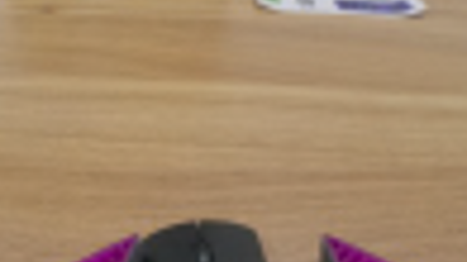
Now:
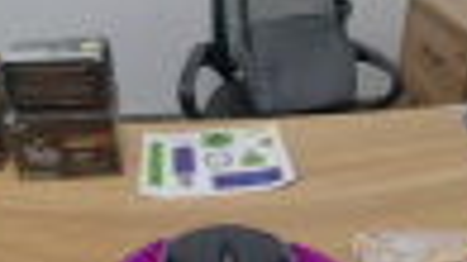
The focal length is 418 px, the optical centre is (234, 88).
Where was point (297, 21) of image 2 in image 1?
out of view
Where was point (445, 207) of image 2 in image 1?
out of view
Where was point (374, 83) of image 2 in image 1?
hidden
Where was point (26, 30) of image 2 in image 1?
out of view
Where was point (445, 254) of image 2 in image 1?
out of view
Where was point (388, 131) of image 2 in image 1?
out of view
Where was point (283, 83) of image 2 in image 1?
out of view
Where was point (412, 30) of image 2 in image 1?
out of view
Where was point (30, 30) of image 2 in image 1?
out of view
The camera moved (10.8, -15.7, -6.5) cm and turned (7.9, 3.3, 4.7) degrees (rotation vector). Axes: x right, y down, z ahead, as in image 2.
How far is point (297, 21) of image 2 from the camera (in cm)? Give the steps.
In image 1: out of view, so can't triangulate
Depth by eye ≈ 119.1 cm
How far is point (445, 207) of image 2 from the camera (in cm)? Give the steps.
In image 1: out of view, so can't triangulate
Depth by eye ≈ 47.0 cm
